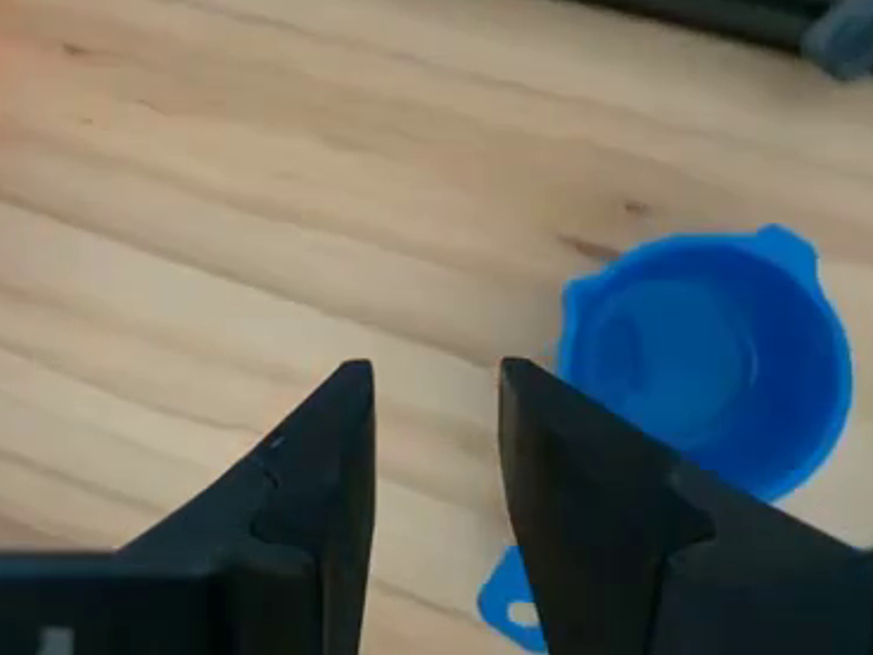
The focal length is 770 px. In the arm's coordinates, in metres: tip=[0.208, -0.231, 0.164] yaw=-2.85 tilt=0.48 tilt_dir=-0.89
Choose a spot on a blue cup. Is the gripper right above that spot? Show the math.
Blue cup: at (708, 359)
Where the gripper would land: (490, 340)
Gap right in the picture ≈ 0.075 m
Gap up in the picture ≈ -0.007 m
Picture right, in the arm's axes = (cos(yaw), sin(yaw)) = (cos(-2.85), sin(-2.85)) = (-0.958, -0.287)
Picture up, in the arm's axes = (-sin(yaw), cos(yaw)) = (0.287, -0.958)
Move = gap right * picture right + gap up * picture up = 0.075 * (-0.958, -0.287) + (-0.007) * (0.287, -0.958) = (-0.074, -0.015) m
Goal = tip + move = (0.208, -0.231) + (-0.074, -0.015) = (0.134, -0.246) m
Distance to move = sqrt((-0.074)^2 + (-0.015)^2) = 0.076 m
Lined up (within 0.02 m)? 0.076 >= 0.02, so no
